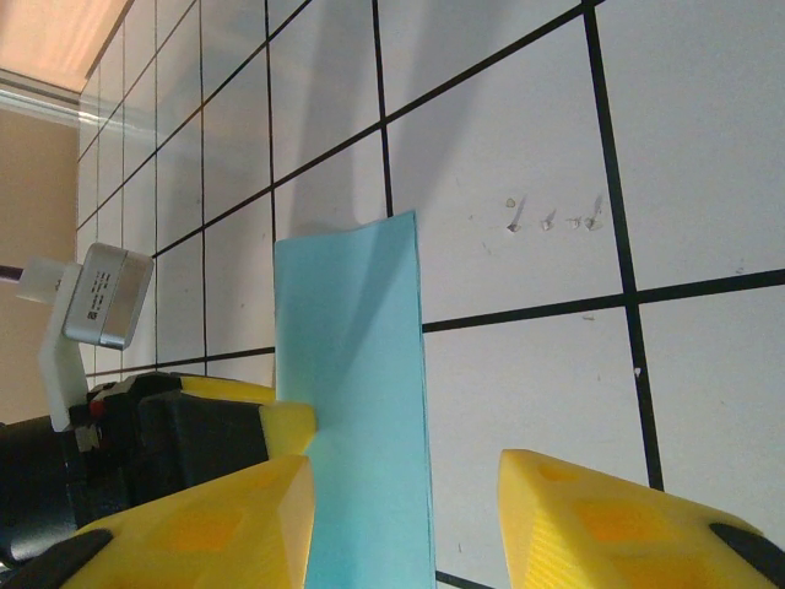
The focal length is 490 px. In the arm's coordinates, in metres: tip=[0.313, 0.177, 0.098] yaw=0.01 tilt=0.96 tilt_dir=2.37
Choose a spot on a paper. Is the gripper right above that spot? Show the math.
Paper: at (347, 287)
Where the gripper would land: (596, 434)
Error right in the image ≈ -0.118 m
Error up in the image ≈ 0.063 m
Image right, in the arm's axes = (cos(yaw), sin(yaw)) = (cos(0.01), sin(0.01)) = (1.000, 0.010)
Image up, in the arm's axes = (-sin(yaw), cos(yaw)) = (-0.010, 1.000)
Move = error right × image right + error up × image up = -0.118 × (1.000, 0.010) + 0.063 × (-0.010, 1.000) = (-0.119, 0.062) m
Target = tip + move = (0.313, 0.177) + (-0.119, 0.062) = (0.194, 0.239) m
Length of the move = √((-0.119)² + 0.062²) = 0.134 m
Lined up (within 0.02 m)? 0.134 ≥ 0.02, so no
